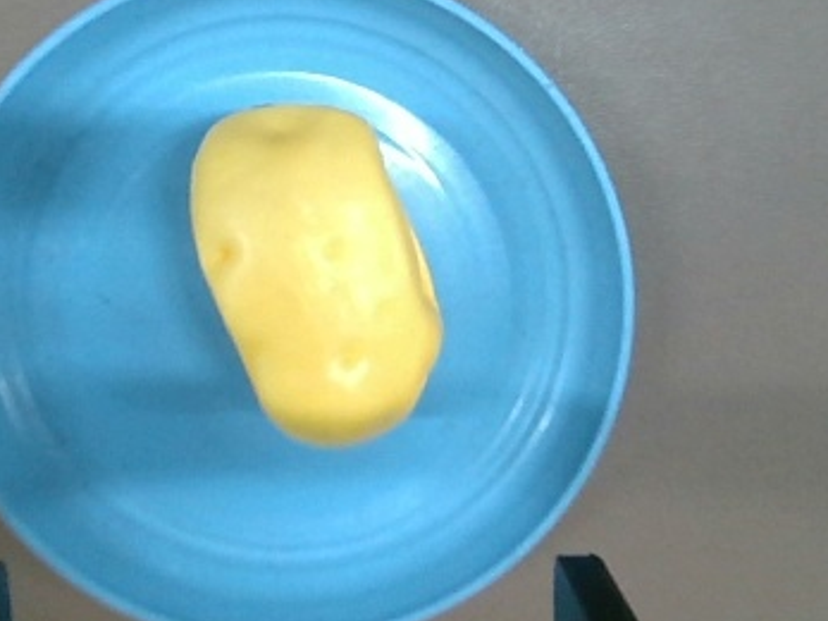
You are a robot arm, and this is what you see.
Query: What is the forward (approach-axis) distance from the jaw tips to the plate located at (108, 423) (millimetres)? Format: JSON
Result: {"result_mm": 110}
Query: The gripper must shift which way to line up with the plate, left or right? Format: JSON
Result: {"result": "left"}
